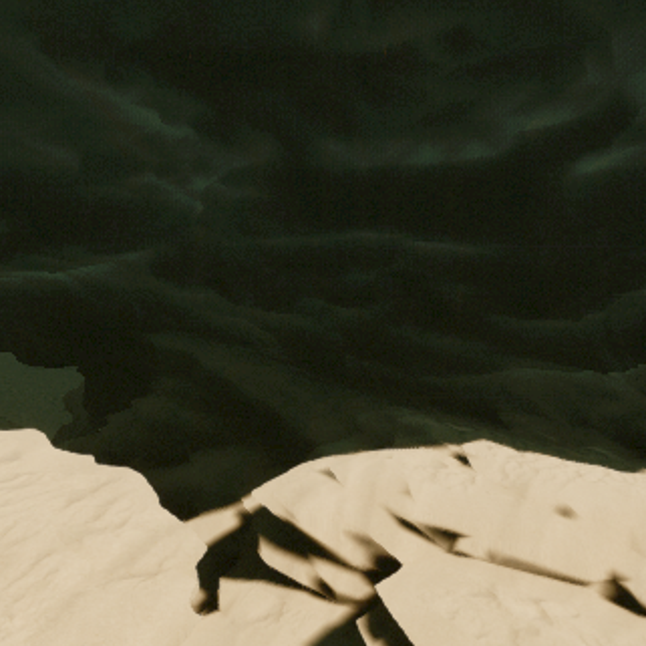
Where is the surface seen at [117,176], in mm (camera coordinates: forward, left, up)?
(10007, 3372, 2414)

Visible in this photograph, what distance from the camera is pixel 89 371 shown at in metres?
16.9

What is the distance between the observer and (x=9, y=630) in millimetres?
3682

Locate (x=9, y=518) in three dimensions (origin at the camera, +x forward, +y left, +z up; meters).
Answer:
(4.53, 2.16, -1.29)

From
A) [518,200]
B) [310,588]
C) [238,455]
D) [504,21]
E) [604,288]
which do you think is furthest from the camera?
[238,455]

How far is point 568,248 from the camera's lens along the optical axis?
994 centimetres

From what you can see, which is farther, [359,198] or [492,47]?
[359,198]

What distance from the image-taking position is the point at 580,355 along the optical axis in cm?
1172

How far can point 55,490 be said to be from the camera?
5.07 metres

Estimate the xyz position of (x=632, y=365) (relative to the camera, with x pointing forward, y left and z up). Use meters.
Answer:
(12.30, -5.36, -0.58)

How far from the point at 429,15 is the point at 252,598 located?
689cm

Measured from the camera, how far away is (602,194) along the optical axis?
9985mm

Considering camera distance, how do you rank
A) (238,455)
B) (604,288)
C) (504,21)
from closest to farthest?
(504,21) → (604,288) → (238,455)

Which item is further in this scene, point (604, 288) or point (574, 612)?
point (604, 288)

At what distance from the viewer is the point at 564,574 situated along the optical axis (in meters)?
8.04

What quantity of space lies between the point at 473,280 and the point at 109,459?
758cm

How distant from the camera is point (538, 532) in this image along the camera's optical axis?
818cm

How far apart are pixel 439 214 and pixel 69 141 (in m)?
5.54

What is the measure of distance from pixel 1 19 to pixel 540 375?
42.7 ft

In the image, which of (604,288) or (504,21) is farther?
(604,288)

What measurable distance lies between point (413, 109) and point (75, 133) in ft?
15.9

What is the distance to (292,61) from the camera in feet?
23.6

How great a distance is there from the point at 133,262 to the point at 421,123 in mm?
7679
